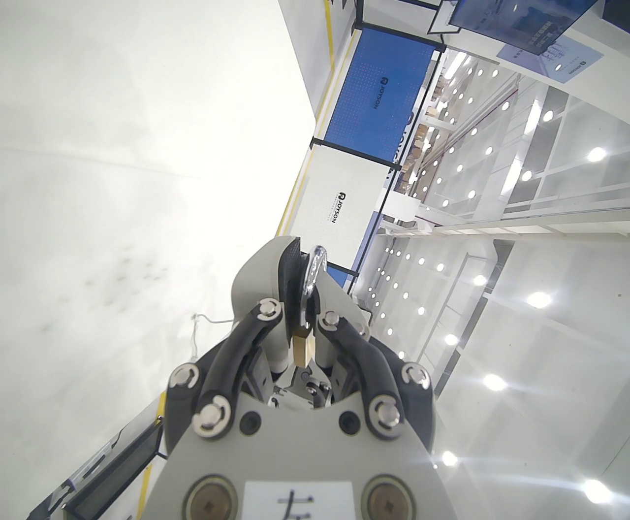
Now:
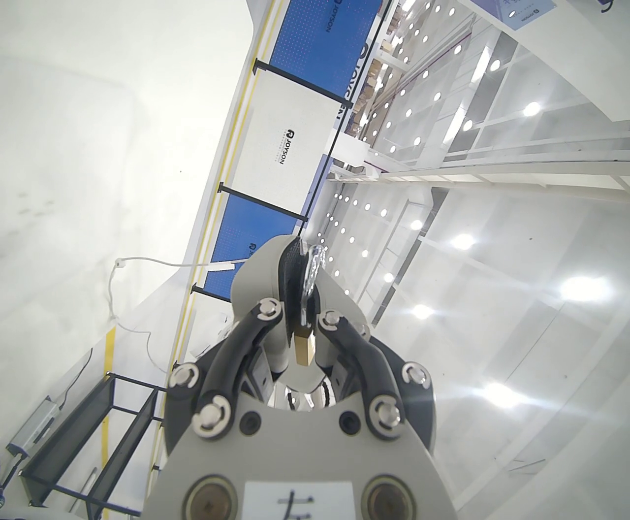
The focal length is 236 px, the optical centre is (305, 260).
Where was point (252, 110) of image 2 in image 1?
[308, 177]
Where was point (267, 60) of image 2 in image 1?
[321, 137]
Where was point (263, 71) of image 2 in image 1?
[318, 146]
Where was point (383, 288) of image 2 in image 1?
[445, 352]
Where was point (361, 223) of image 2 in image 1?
[415, 278]
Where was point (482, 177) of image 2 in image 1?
[551, 227]
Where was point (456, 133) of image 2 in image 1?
[514, 184]
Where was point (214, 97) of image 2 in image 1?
[283, 180]
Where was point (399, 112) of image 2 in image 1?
[450, 168]
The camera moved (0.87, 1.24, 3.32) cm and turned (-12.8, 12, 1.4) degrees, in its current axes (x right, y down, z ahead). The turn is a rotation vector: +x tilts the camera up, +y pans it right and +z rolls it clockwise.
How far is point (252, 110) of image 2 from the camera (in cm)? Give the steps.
In image 1: (308, 177)
Lens distortion: small
Corrected for the turn = (308, 177) rotated by (12.8, -12, -1.4) degrees = (252, 109)
Disparity in y = 109 - 110 = -1 px, too small to triangulate
Estimated depth ≈ 266.9 cm
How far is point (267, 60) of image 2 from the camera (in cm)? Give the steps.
In image 1: (321, 137)
Lens distortion: too large to triangulate
Estimated depth ≈ 248.5 cm
